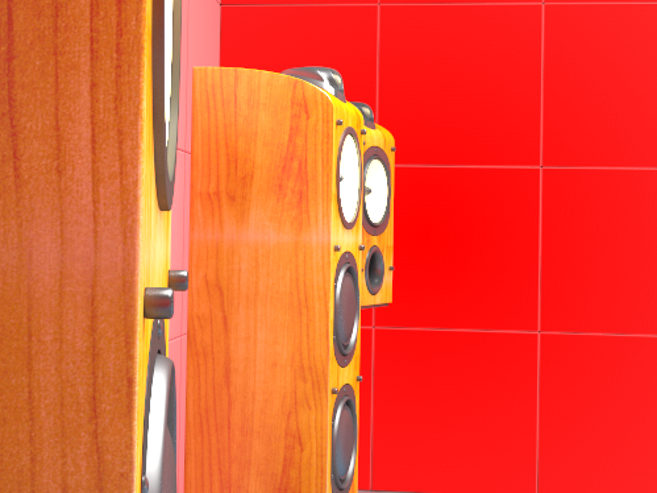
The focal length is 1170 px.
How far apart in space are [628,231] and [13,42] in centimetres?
338

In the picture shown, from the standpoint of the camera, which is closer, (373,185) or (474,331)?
(373,185)

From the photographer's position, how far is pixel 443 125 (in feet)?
11.8

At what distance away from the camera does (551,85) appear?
3.57 meters

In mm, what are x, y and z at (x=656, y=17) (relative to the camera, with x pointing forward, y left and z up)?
(3542, -985, 688)

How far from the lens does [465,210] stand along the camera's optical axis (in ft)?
11.8

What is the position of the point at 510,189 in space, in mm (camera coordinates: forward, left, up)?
(3580, -552, 175)

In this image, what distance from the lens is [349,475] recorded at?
74.3 inches

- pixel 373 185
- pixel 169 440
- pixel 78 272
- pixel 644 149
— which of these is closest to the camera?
pixel 78 272

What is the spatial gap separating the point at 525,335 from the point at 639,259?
407 mm

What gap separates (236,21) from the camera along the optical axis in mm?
3644

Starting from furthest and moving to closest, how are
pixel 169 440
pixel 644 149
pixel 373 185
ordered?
pixel 644 149 > pixel 373 185 > pixel 169 440

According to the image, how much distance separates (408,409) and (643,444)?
700 millimetres

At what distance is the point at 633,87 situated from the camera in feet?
11.6

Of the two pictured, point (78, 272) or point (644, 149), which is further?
point (644, 149)

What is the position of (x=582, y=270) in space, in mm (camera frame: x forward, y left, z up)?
(3566, -764, -72)

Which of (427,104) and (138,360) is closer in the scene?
(138,360)

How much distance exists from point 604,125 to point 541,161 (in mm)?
215

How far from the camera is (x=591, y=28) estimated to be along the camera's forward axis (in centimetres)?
356

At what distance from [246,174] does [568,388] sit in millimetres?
2047

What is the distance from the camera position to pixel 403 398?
3613 millimetres

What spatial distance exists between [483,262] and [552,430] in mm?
541

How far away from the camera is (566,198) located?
3.57 meters
